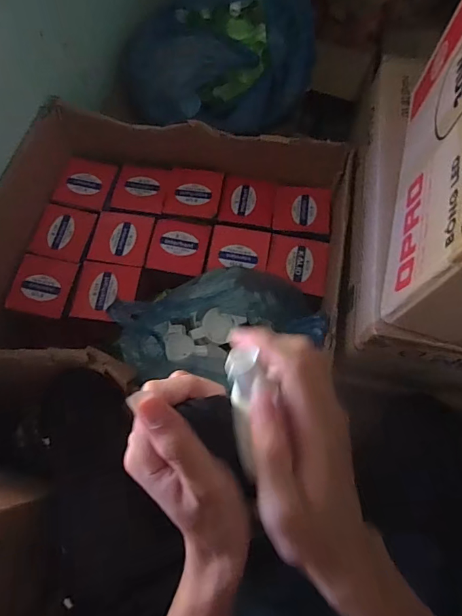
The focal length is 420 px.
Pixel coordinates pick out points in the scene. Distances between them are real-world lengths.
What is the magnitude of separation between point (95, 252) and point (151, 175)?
0.734 ft

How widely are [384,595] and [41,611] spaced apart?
579mm

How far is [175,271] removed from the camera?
85.5 cm

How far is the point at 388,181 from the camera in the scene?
614mm

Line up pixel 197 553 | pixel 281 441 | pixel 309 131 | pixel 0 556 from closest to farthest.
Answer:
1. pixel 281 441
2. pixel 197 553
3. pixel 0 556
4. pixel 309 131

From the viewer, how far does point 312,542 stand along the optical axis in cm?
24.3

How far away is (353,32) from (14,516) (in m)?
1.238

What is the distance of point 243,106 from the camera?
869mm

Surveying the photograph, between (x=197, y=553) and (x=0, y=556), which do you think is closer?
(x=197, y=553)

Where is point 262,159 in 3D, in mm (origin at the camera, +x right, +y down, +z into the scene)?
(67, -326, 893)

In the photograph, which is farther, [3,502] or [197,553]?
[3,502]

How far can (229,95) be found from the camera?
89.3 centimetres

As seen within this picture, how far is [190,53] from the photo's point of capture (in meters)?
0.762

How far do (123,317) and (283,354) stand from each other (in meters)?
0.498

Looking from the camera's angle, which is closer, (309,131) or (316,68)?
(316,68)

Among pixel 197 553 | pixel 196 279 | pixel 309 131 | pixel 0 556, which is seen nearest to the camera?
pixel 197 553

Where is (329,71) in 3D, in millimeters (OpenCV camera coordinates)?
(263, -639, 1087)

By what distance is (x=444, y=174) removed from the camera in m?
0.447

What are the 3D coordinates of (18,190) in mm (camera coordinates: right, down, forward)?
(-423, -234, 795)

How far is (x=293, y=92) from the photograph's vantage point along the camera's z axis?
870mm

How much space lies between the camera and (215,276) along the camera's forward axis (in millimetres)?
805

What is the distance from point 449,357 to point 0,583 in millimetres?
605

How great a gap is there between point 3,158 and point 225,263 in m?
0.463
